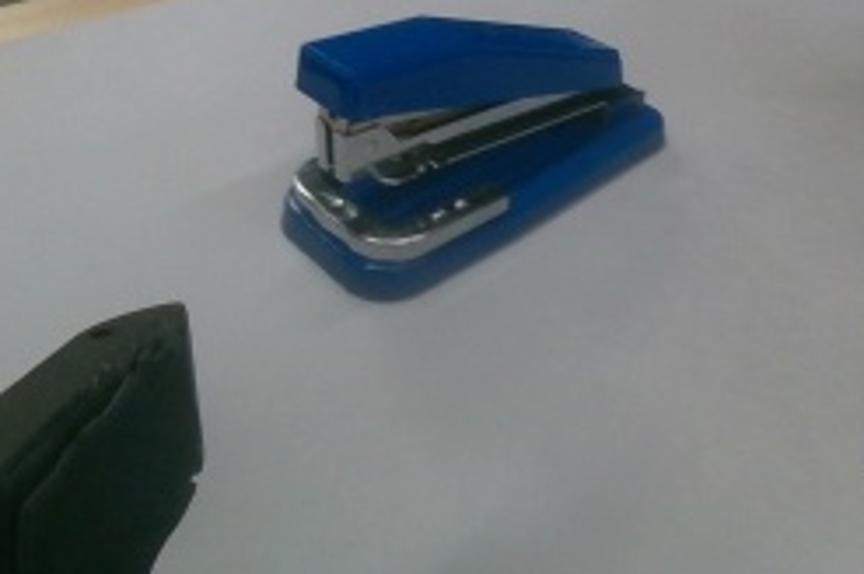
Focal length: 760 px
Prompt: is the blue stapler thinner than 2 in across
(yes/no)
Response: No

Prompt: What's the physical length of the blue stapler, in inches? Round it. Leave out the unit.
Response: 4

